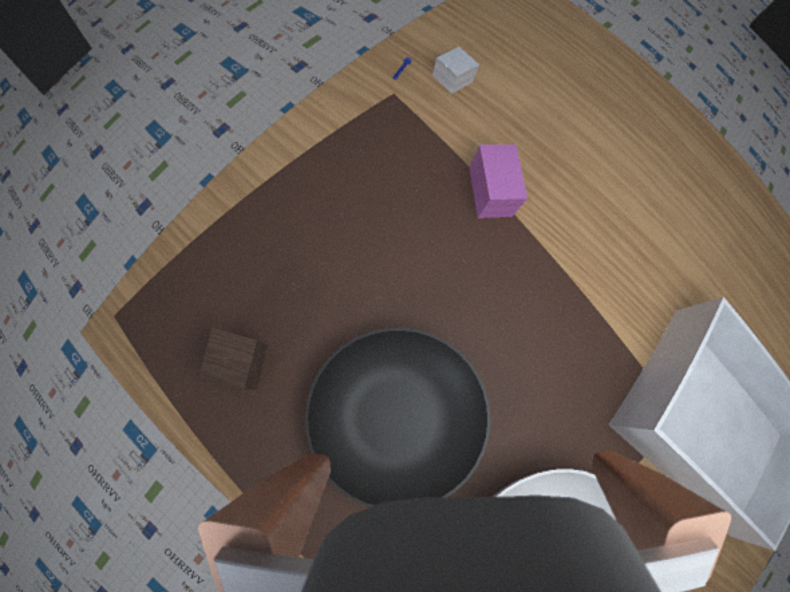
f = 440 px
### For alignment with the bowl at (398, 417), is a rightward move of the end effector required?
No.

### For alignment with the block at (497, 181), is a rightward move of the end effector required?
Yes.

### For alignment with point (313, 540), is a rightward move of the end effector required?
No.

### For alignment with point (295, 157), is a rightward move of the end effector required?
No.

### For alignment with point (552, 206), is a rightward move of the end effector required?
Yes.

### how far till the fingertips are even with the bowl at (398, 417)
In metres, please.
Roughly 0.281 meters.

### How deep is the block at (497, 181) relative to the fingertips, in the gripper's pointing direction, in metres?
Roughly 0.326 meters.

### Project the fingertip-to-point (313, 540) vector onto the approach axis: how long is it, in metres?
Roughly 0.230 meters.

